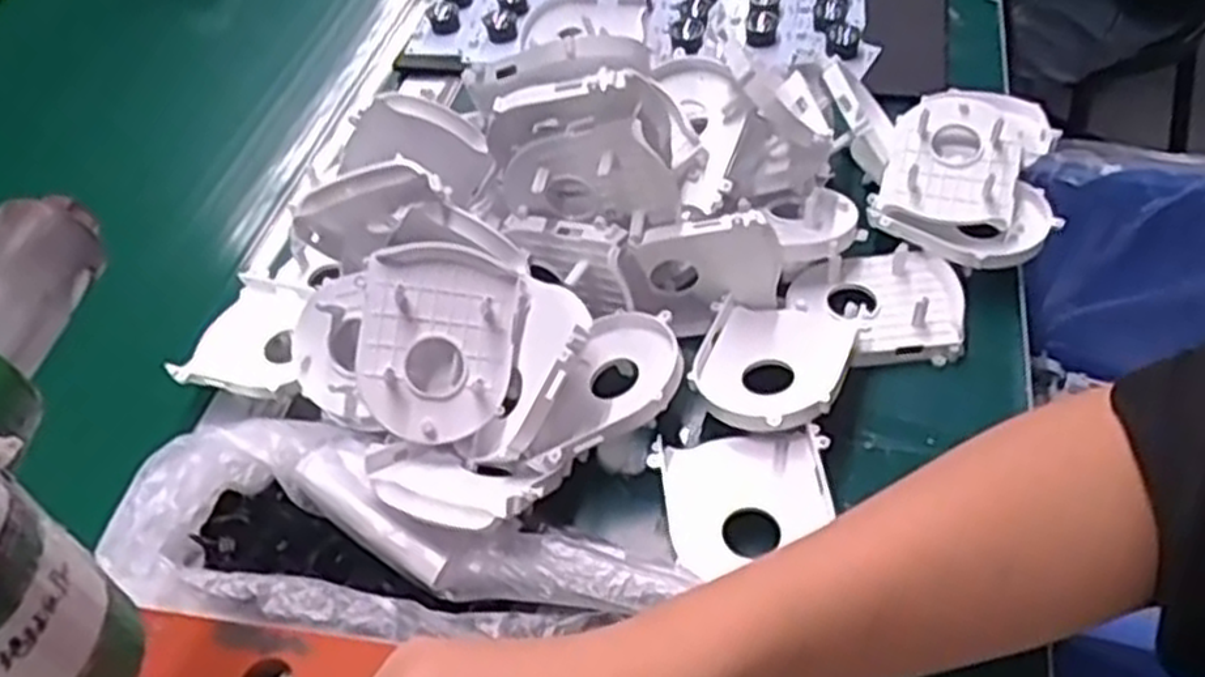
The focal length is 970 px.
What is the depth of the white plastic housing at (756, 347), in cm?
44.7
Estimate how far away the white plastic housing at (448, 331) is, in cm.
41.7
